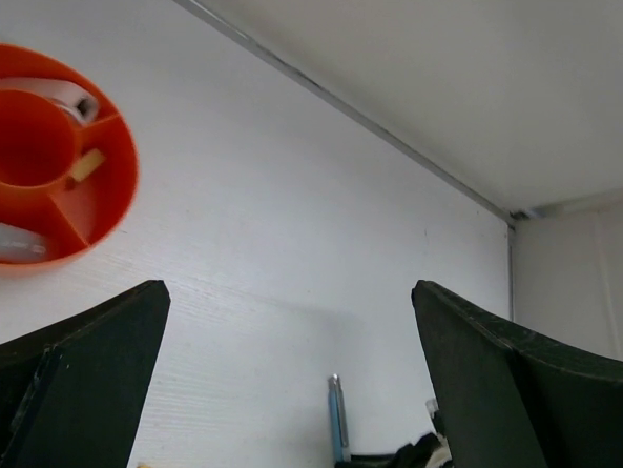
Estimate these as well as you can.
the spot at (53, 429) camera distance (mm)	82
distance from camera to the spot at (266, 439) (mm)	423
the spot at (227, 297) camera distance (mm)	430
z offset the spot at (470, 58) from the spot at (142, 385) (mm)	397
shallower of the spot at (137, 179) and the spot at (372, 383)	spot at (137, 179)
